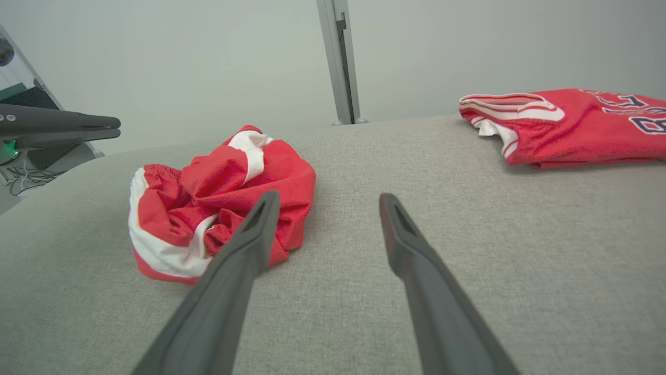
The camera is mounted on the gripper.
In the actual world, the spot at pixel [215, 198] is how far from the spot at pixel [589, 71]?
I'd say 32.1 inches.

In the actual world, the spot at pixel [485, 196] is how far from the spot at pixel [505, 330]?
I'd say 4.8 inches.

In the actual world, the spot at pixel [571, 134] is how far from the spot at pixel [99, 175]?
I'd say 27.3 inches.

